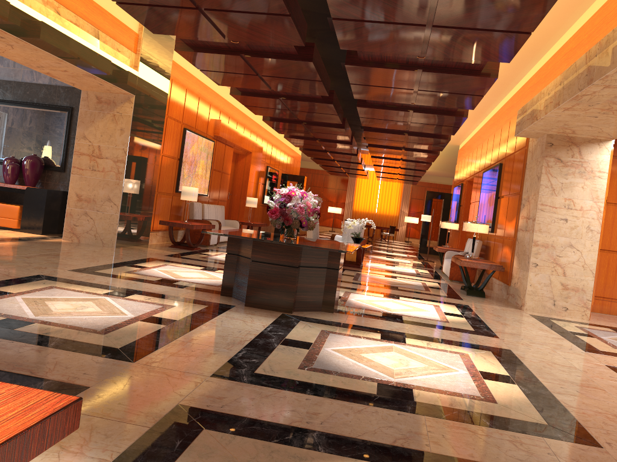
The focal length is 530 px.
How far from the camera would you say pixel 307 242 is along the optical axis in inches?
238

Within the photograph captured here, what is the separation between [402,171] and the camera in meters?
22.9

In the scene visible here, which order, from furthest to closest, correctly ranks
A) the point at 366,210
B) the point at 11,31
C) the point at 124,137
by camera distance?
the point at 366,210 > the point at 124,137 > the point at 11,31

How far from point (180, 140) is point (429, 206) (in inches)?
477

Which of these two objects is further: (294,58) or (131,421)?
(294,58)

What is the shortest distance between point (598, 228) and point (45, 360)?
7.65m

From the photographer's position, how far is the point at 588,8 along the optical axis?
22.7 feet

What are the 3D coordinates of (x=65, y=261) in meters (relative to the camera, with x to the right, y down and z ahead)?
(-3.25, 0.70, 7.16)

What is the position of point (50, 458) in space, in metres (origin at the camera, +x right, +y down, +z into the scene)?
(-1.02, 0.98, 2.10)

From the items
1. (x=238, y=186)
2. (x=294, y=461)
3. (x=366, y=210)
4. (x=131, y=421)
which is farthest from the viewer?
(x=366, y=210)

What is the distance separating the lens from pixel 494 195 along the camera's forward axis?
1110 centimetres

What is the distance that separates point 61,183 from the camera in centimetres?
1081

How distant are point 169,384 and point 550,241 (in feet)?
22.2

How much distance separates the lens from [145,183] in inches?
406

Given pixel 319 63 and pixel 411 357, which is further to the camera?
pixel 319 63

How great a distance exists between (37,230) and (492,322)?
817cm

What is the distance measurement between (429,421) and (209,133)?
11517 millimetres

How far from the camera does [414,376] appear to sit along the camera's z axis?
12.7ft

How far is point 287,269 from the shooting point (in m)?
5.62

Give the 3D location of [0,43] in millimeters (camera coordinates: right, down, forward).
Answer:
(-3960, -2149, 6874)

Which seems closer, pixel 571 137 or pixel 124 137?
pixel 571 137

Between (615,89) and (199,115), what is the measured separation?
367 inches

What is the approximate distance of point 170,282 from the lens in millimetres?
6604
